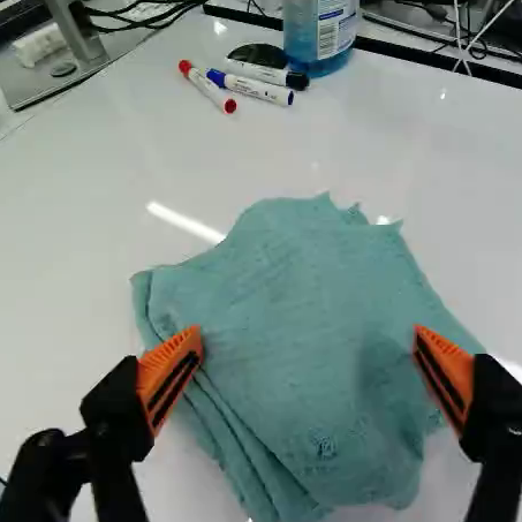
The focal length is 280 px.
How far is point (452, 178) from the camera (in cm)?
28.6
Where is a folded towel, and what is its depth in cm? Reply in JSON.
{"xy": [317, 319], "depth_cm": 16.4}
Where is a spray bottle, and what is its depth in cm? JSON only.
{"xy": [319, 25], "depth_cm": 32.4}
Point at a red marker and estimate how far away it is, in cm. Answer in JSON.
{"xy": [209, 87], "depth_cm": 34.3}
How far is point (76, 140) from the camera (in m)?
0.31
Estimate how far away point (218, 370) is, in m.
0.16
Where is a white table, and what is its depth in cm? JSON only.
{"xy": [499, 203], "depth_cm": 27.0}
